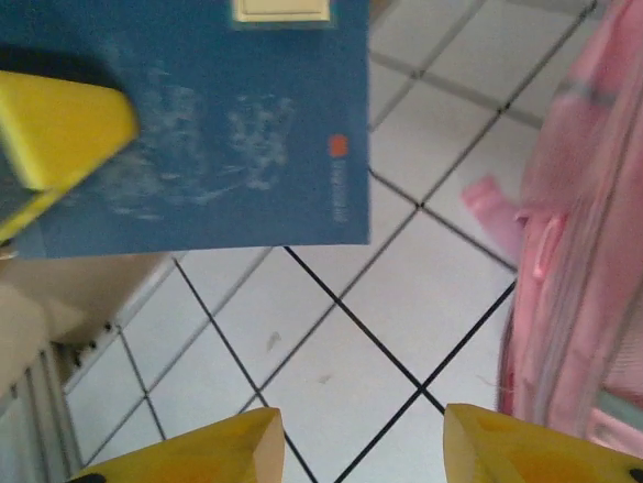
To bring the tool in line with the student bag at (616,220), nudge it right.
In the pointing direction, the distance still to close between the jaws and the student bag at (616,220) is 142 mm.
